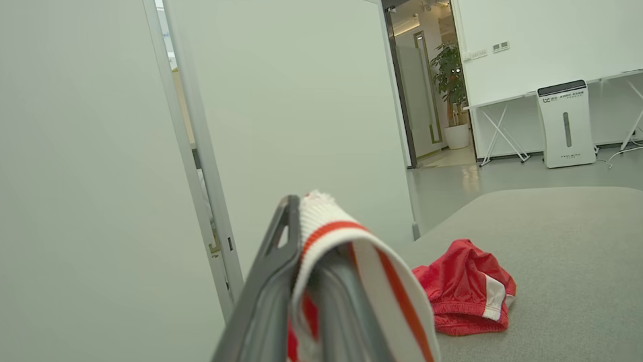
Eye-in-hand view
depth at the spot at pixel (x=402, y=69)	442.6 cm
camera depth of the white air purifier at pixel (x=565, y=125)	296.0 cm
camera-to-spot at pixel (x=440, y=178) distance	363.1 cm
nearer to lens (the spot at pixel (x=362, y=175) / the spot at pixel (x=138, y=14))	The spot at pixel (x=138, y=14)
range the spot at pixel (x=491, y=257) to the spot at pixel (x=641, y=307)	23.7 cm
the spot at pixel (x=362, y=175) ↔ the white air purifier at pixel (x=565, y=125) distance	260.8 cm
